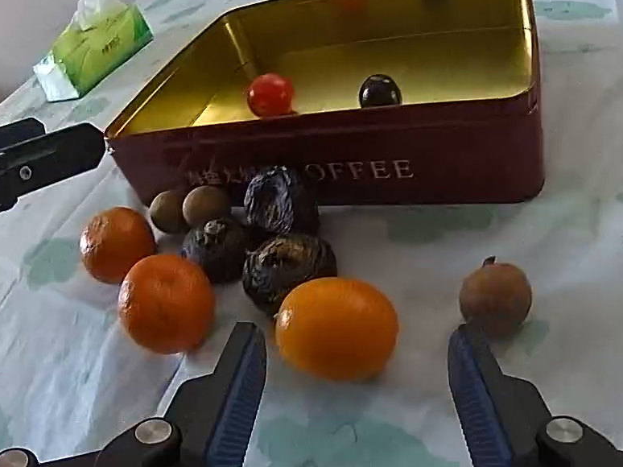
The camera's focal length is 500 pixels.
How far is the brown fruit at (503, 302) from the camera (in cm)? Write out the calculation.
True size ≈ 2.5 cm
Opposite edges: (466, 276), (527, 319)
Size in pixels = √((527 - 466)² + (319 - 276)²) = 75 px
Depth = focal length × true size / size in pixels = 500 × 2.5 / 75 = 16.7 cm
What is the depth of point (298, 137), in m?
0.214
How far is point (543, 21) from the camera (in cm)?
32.4
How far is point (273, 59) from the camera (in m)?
0.389
